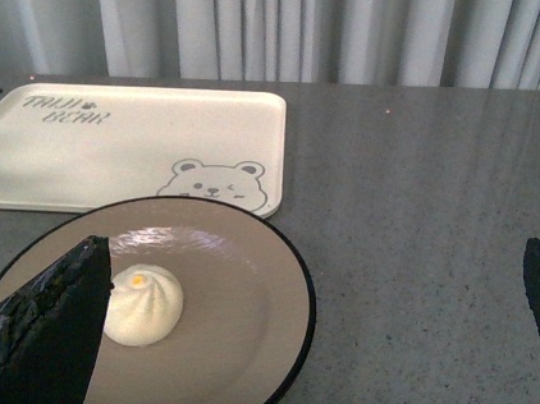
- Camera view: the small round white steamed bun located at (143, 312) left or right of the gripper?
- Left
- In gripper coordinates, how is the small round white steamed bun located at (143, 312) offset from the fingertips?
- Left by 8.7 cm / down by 19.3 cm / forward by 15.3 cm
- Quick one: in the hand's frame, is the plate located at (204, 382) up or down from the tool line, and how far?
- Down by 22.4 cm
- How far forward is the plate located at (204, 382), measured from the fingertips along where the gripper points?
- 12.4 cm
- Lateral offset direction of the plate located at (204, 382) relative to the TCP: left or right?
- Left
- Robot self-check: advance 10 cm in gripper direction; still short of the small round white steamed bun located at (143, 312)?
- Yep
